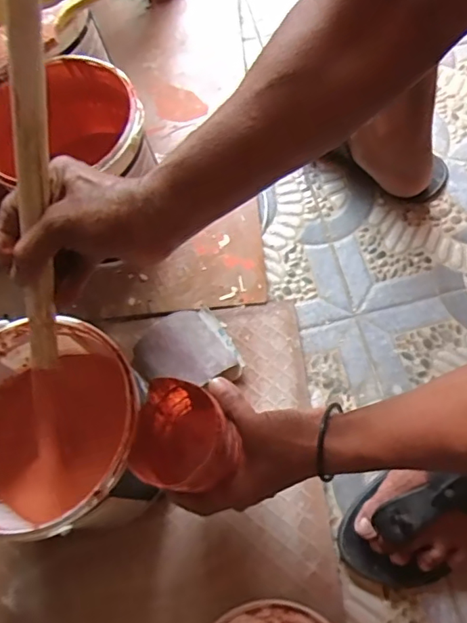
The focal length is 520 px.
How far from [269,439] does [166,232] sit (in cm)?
18.6

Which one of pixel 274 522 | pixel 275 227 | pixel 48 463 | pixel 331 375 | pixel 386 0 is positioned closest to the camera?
pixel 386 0

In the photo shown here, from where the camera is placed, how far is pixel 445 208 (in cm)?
68.7

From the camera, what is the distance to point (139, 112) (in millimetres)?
556

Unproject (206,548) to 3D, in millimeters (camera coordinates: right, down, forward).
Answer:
(-28, 251, 557)

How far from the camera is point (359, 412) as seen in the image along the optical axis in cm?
40.9

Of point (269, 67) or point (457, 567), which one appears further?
point (457, 567)

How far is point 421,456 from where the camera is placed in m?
0.357

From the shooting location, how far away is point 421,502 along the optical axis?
0.510m

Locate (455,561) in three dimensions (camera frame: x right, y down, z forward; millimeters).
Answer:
(225, 253, 520)

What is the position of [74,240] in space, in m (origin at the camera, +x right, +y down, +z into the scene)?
(-0.114, -0.052, 0.379)

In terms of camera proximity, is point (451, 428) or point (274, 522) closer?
point (451, 428)

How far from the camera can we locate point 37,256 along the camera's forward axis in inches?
15.20

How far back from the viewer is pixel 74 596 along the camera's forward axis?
562mm

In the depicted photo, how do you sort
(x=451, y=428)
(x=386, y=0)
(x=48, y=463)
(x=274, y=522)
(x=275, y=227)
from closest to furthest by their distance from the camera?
(x=386, y=0)
(x=451, y=428)
(x=48, y=463)
(x=274, y=522)
(x=275, y=227)

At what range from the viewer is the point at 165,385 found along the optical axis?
47.5 centimetres

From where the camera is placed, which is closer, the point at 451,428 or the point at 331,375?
the point at 451,428

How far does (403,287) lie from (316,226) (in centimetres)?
14.6

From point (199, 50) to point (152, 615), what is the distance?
2.575ft

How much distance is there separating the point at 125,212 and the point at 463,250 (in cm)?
47.6

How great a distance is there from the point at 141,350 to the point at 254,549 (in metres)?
0.255

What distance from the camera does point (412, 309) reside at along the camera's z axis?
0.642 m

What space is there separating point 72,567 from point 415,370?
1.464ft
